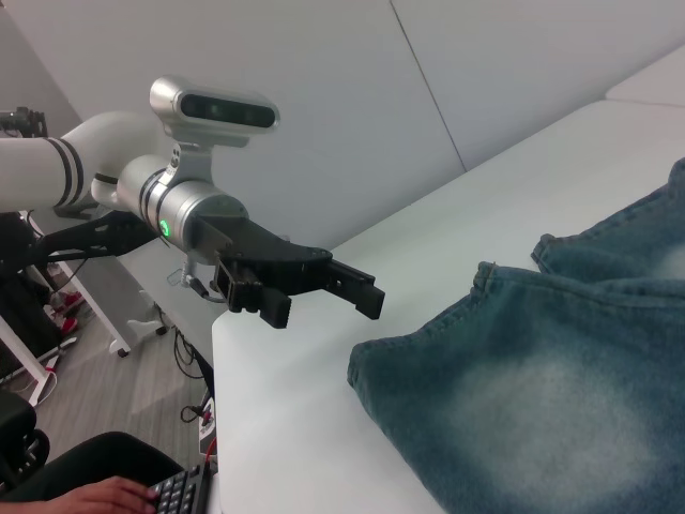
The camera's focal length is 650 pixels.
distance between the keyboard at column 183, row 493 and pixel column 581, row 157: 0.638 metres.
farthest of pixel column 667, row 262 and the keyboard at column 183, row 493: The keyboard at column 183, row 493.
deeper of pixel column 445, row 95 and the leg hem at column 441, row 322: Pixel column 445, row 95.
camera-to-pixel column 248, row 328 distance: 0.767 metres.
pixel column 284, row 271 observed depth: 0.467 metres.
pixel column 306, row 55 / the leg hem at column 441, row 322 distance: 0.410 metres.
viewer distance to pixel column 306, row 55: 0.785 metres.
